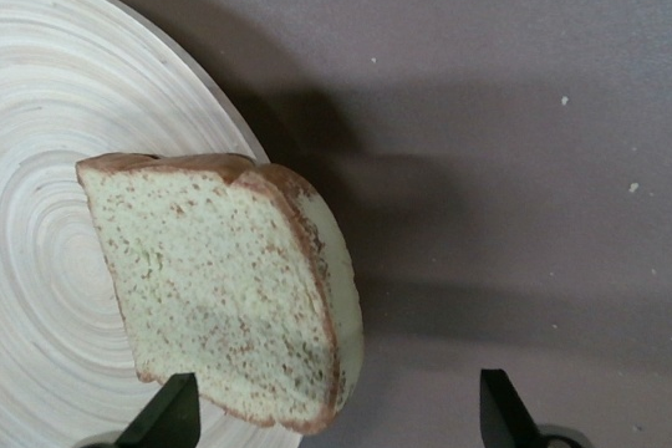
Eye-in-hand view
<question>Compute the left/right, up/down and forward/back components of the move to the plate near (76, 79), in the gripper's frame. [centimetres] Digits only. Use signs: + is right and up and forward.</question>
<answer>(-12.3, 11.0, 6.9)</answer>
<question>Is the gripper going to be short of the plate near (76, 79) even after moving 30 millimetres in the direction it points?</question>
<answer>yes</answer>
